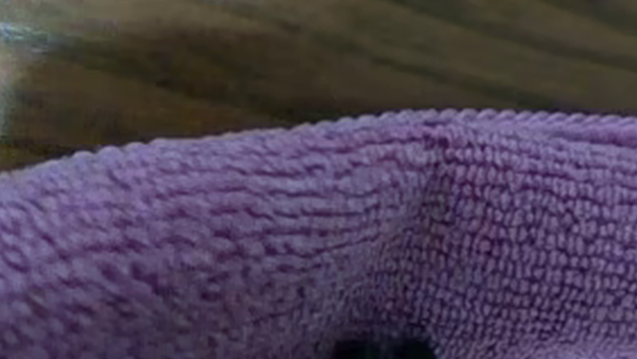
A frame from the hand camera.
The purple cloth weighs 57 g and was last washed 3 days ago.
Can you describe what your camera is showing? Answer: A purple looped-pile cloth fills the lower part of the view, with a brown wood-like surface behind it and a small dark shape at the bottom edge.
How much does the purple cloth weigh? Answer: The purple cloth weighs 57 g.
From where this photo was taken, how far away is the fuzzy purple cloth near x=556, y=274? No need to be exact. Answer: approximately 9 cm
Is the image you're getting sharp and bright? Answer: No, it is rather soft and blurry, and the lighting is dim.
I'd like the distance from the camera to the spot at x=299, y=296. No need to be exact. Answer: approximately 8 cm
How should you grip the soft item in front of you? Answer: Pinch a fold of it firmly between the fingers, since it is soft and will bend and bunch up.
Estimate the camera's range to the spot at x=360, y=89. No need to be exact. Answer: approximately 10 cm
